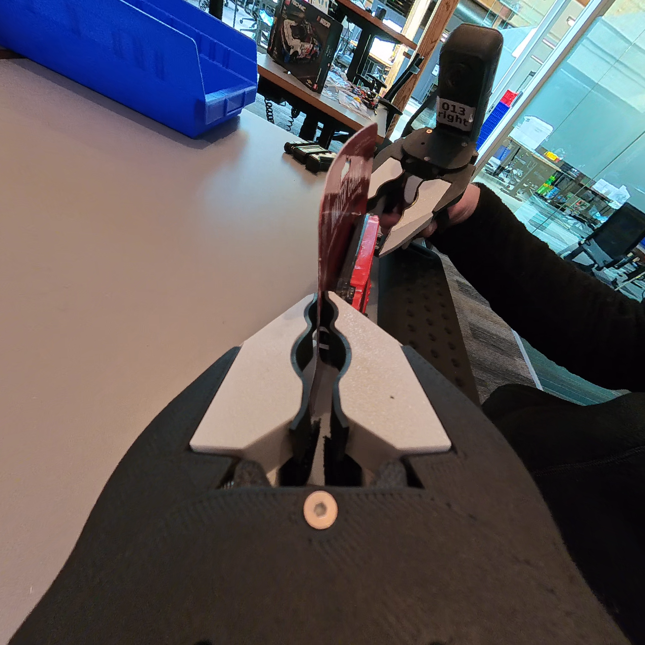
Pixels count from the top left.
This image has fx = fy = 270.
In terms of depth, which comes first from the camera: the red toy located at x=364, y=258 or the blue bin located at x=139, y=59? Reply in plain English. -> Should be the red toy.
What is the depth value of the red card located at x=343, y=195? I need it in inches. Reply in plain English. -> Estimated at 6.0 inches.
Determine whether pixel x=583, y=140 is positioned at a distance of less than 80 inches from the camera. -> no
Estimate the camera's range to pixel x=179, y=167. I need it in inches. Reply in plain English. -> That's 12.6 inches.
